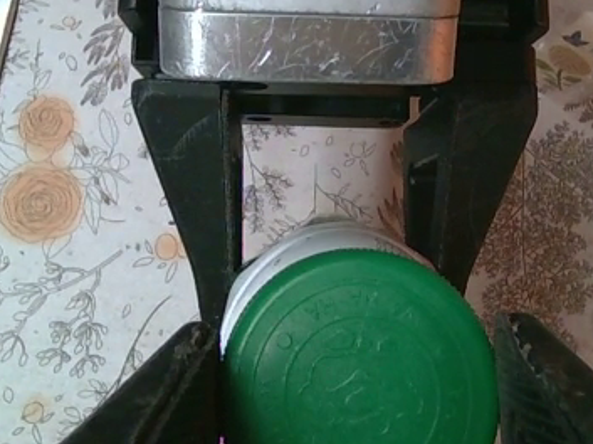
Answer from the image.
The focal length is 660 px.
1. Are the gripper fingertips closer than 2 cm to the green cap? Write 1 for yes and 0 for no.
1
